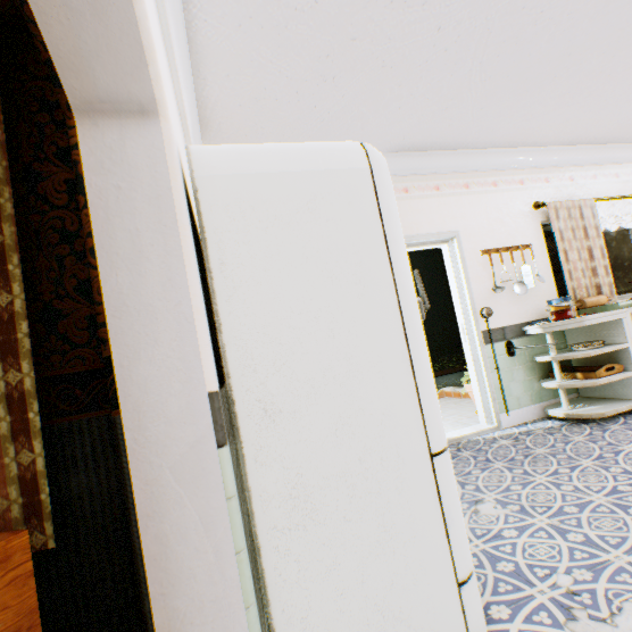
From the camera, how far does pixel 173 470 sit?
106cm

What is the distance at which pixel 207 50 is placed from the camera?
2421 mm

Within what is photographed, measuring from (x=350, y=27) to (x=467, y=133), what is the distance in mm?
2033

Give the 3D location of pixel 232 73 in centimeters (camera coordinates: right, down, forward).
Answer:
(-57, -166, 263)

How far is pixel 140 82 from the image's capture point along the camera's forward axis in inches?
45.4

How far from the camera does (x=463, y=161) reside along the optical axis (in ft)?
14.1

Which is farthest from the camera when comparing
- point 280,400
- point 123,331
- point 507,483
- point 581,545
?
point 507,483

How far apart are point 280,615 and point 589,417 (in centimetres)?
366

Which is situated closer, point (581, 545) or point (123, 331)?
point (123, 331)

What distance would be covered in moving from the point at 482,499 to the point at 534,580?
2.85ft

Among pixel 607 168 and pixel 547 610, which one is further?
pixel 607 168

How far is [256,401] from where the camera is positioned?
48.4 inches

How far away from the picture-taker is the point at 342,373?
131 cm

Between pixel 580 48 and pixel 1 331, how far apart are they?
4220 mm

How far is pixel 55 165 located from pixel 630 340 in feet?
15.8

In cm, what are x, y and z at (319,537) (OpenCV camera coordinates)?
(1, 76, 120)

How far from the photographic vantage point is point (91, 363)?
1405 mm

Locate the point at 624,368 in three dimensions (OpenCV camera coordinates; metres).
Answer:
(3.24, 0.56, 3.64)

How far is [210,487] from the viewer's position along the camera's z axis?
1076 millimetres

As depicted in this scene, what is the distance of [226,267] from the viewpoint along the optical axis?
128cm

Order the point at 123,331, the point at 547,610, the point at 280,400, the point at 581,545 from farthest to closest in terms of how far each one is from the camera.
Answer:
the point at 581,545
the point at 547,610
the point at 280,400
the point at 123,331

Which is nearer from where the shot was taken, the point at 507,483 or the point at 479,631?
the point at 479,631

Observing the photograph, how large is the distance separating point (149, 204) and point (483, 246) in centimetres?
399
